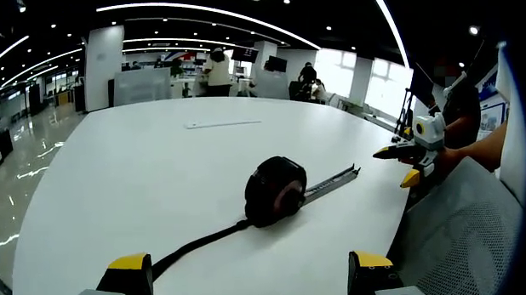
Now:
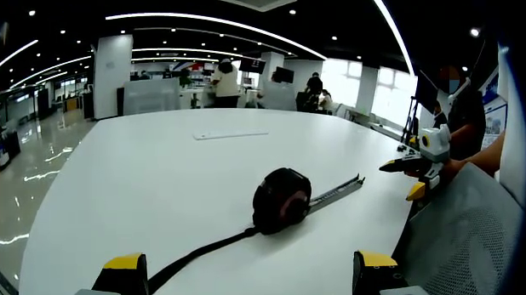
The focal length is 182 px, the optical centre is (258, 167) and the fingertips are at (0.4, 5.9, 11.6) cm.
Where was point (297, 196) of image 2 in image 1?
[292, 186]
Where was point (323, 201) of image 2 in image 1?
[318, 192]
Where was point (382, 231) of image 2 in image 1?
[378, 222]
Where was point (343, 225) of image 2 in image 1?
[339, 216]
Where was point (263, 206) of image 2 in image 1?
[256, 197]
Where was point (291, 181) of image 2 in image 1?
[286, 170]
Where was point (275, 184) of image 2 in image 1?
[268, 174]
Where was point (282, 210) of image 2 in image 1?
[276, 201]
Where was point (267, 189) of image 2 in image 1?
[260, 179]
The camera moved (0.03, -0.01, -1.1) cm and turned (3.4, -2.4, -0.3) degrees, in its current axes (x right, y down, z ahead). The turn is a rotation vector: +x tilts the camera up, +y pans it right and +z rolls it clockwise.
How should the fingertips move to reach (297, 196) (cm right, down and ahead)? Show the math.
Same point in image 1: (292, 186)
Lens distortion: small
Without the rotation = (292, 186) rotated by (-3.4, 2.4, 0.3) degrees = (300, 197)
Shift in x = 300 − 297 = 3 px, too small to triangulate
Depth ≈ 22.7 cm
Right of the camera ≈ 5.0 cm
Down from the camera ≈ 3.8 cm
From the fingertips = (right, down, depth) − fingertips = (5.0, 3.8, 22.7) − (0.4, 5.9, 11.6) = (4.6, -2.1, 11.1) cm
Between the fingers? no
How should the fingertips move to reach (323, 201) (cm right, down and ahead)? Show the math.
Same point in image 1: (318, 192)
Lens distortion: small
Without the rotation = (318, 192) rotated by (-3.4, 2.4, 0.3) degrees = (327, 204)
Shift in x = 327 − 323 = 4 px, too small to triangulate
Depth ≈ 31.6 cm
Right of the camera ≈ 12.2 cm
Down from the camera ≈ 6.4 cm
From the fingertips = (right, down, depth) − fingertips = (12.2, 6.4, 31.6) − (0.4, 5.9, 11.6) = (11.8, 0.5, 20.0) cm
Between the fingers? no
